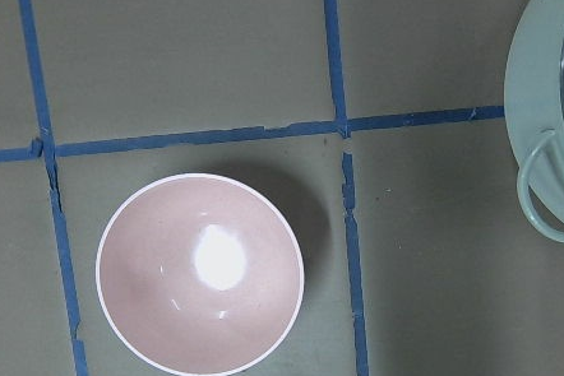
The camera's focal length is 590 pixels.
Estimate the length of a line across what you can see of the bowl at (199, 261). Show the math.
Actual size ~ 14.8 cm
Opposite edges: (96, 275), (303, 275)
Size in the image = 303 - 96 = 207 px
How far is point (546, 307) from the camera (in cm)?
49.1
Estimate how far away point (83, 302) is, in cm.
49.9
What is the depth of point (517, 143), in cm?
43.1
